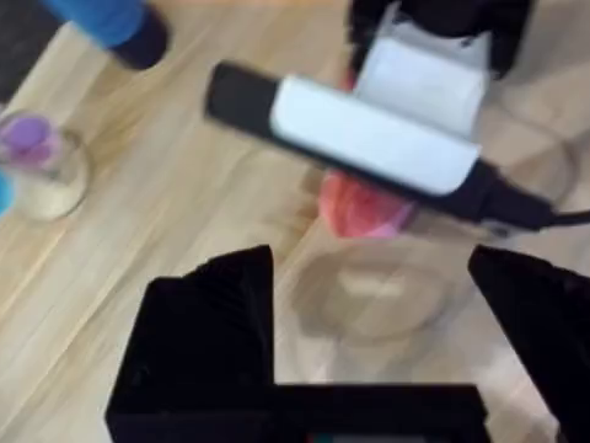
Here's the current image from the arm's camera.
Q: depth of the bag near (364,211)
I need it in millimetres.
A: 380mm.
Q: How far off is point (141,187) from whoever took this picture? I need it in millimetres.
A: 495mm.
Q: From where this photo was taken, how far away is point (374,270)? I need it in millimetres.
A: 434mm.
